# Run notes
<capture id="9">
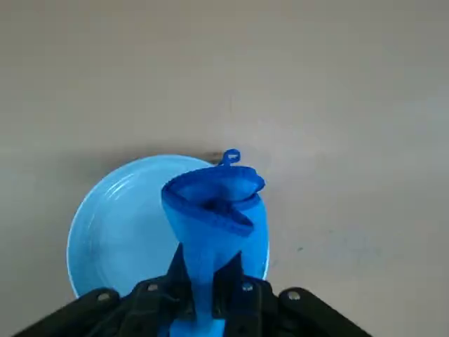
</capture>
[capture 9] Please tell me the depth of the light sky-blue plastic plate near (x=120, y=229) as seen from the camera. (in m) 0.281 m
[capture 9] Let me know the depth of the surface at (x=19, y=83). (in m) 0.272 m
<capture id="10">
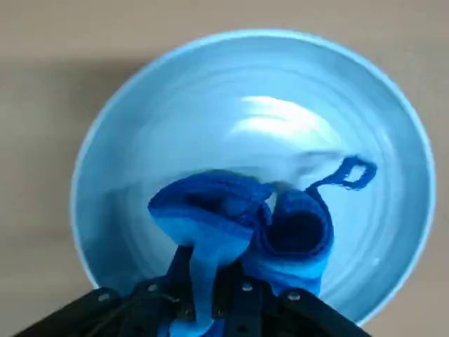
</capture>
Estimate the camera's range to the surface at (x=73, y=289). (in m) 0.183 m
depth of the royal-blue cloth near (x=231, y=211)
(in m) 0.144 m
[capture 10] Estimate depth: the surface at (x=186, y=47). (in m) 0.121 m
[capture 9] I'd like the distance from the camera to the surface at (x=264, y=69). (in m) 0.294 m
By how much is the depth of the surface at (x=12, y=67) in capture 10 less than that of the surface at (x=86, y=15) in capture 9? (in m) 0.131 m
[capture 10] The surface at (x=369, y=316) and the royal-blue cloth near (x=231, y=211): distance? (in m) 0.113 m
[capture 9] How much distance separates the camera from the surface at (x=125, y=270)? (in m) 0.284 m
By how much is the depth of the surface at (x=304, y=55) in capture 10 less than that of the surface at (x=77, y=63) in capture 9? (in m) 0.144 m
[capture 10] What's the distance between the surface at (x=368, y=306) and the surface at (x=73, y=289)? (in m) 0.195 m
